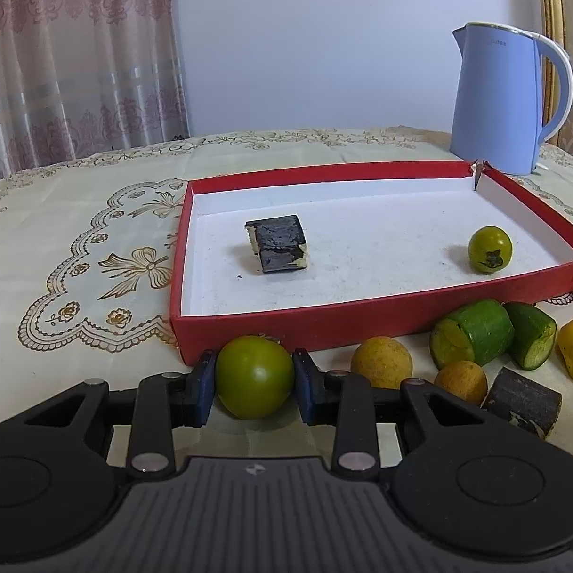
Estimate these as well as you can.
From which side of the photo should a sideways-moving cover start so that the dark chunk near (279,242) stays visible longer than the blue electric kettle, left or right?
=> right
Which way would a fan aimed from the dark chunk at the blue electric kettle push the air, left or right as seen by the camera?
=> right
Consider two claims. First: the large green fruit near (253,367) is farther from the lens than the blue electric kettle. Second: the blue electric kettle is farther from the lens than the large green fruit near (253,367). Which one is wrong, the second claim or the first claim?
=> the first claim
